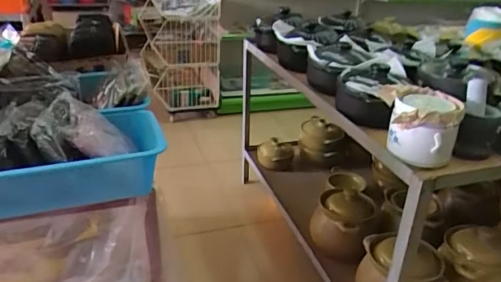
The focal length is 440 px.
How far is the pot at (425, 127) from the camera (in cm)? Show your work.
Opposite edges: (436, 90), (412, 165)
Physical size ~ 17.7 cm
Size in pixels = sqrt((436 - 412)**2 + (165 - 90)**2) = 79 px
Depth = focal length * physical size / size in pixels = 440 * 17.7 / 79 = 98.6 cm
